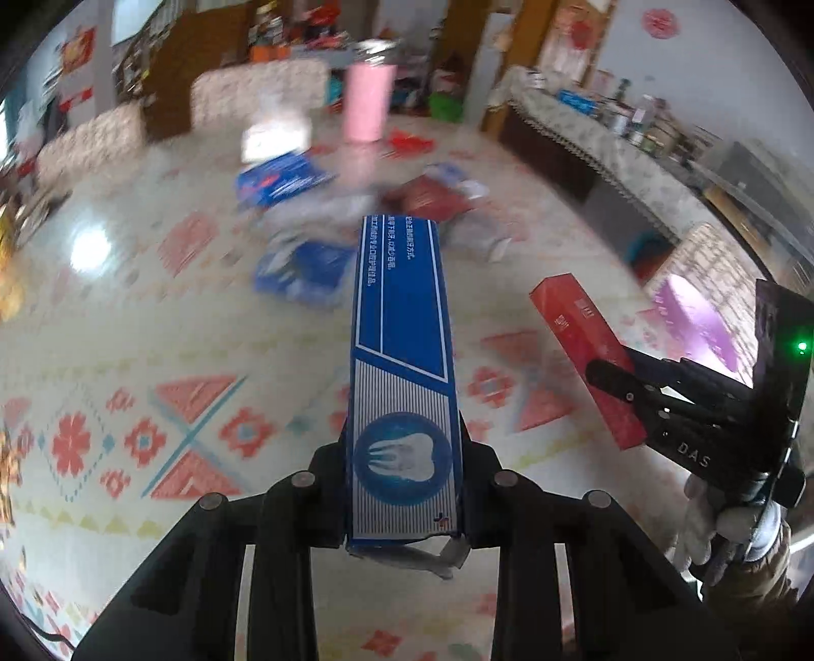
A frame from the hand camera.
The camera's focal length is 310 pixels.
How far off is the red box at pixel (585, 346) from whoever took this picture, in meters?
About 0.186 meters.
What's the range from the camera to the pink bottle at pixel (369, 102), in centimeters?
It's roughly 38.6 centimeters from the lens.
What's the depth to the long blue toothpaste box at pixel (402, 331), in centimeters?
Maybe 9.8 centimeters.
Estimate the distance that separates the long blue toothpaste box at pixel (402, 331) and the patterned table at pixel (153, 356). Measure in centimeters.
Best guess: 20.7 centimeters.
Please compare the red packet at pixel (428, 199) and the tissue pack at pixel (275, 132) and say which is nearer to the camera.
The red packet is closest.
